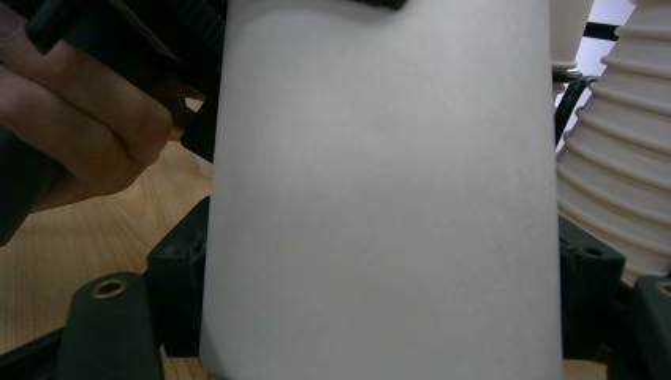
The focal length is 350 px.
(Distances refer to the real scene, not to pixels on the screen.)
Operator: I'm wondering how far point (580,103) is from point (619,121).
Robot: 2.6 cm.
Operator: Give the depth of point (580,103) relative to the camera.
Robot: 18.1 cm.
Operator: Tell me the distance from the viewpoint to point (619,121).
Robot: 15.9 cm.
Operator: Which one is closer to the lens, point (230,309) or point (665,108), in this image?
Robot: Point (230,309).
